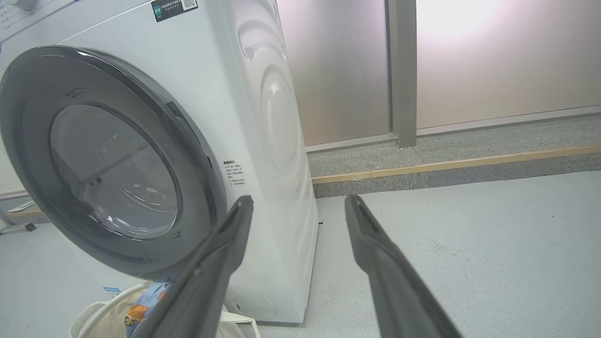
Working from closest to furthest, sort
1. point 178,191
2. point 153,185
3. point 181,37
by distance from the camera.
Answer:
point 181,37 → point 178,191 → point 153,185

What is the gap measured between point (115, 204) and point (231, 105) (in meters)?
0.451

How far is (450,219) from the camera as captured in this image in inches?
33.64

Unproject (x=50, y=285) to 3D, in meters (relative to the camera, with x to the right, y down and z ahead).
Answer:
(-1.118, 0.533, 0.978)

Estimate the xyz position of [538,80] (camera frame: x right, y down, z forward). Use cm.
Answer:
(121.7, -44.2, 109.4)

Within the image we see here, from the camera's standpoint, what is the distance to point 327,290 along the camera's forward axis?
0.688 meters

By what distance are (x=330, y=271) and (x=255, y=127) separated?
1.830 feet

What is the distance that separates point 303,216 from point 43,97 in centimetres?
64.0

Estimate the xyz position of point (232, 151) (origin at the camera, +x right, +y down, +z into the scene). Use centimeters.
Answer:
(-11.3, -2.9, 40.1)

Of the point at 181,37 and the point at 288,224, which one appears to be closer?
the point at 181,37

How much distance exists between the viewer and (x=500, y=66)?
1099 millimetres

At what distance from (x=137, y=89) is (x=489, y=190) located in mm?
1240

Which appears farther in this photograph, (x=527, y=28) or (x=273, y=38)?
(x=527, y=28)

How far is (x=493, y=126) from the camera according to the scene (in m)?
1.196

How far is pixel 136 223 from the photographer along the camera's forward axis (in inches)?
22.21

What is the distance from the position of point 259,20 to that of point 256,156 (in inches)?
12.62

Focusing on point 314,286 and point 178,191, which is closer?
point 178,191

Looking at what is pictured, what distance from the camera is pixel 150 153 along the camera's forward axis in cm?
45.5

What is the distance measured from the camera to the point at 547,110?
1.144 metres

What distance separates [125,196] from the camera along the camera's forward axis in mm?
558

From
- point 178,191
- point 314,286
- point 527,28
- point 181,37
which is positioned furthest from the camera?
point 527,28

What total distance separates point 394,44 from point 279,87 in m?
0.805

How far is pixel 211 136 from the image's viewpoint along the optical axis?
397 mm
